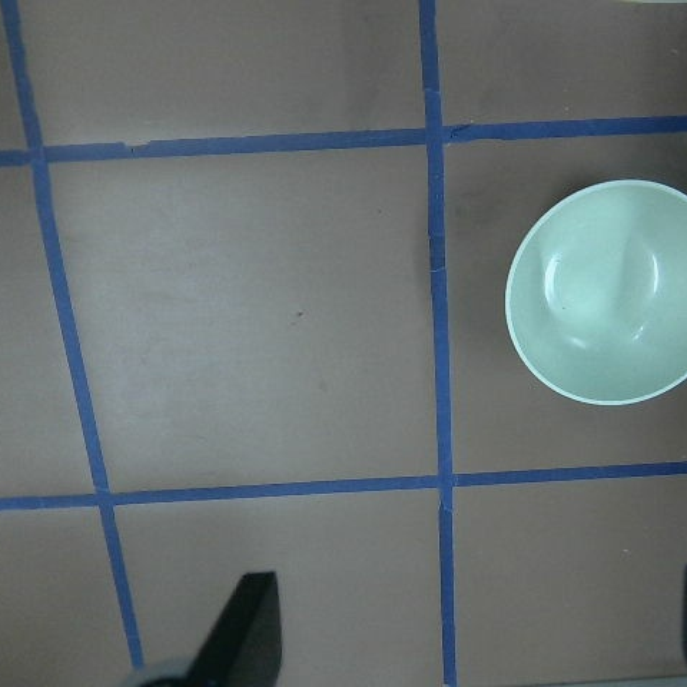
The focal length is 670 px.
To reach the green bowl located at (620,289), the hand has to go right.
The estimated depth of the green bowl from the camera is 0.436 m.
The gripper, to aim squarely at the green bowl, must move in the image up.
